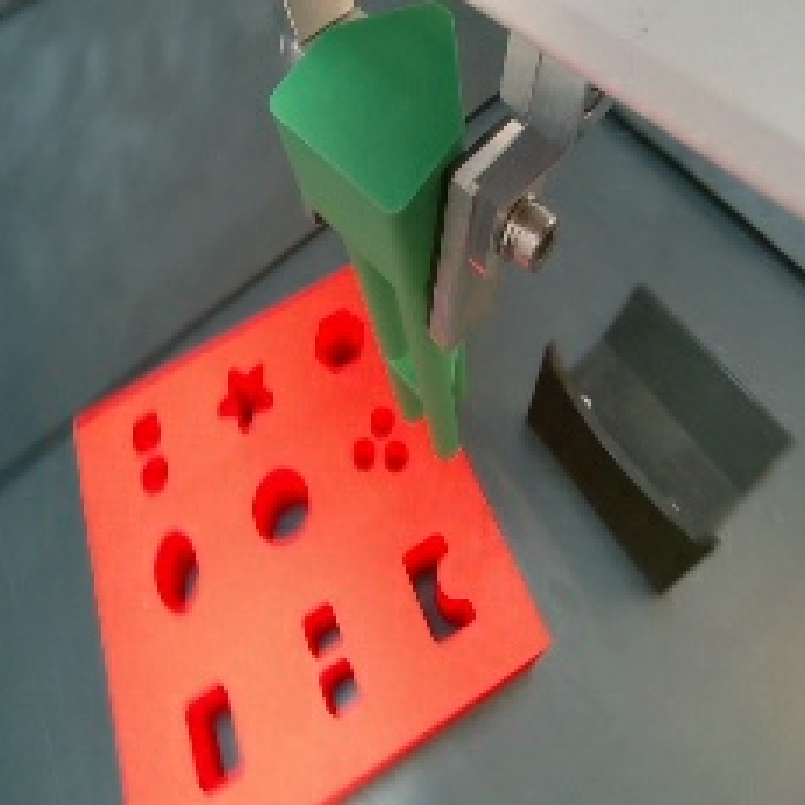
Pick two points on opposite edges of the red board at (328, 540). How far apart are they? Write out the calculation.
Real size ~ 22.8 cm
Edges: (108, 659), (468, 465)
Size in the image = sqrt((468 - 108)**2 + (659 - 465)**2) = 409 px
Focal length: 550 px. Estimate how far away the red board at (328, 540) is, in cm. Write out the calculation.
Distance = focal length * real size / size in the image = 550 * 22.8 / 409 = 30.7 cm
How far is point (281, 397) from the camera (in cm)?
36.9
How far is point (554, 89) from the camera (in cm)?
10.3
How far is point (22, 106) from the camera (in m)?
0.390
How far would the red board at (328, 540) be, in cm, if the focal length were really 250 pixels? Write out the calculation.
Distance = focal length * real size / size in the image = 250 * 22.8 / 409 = 13.9 cm
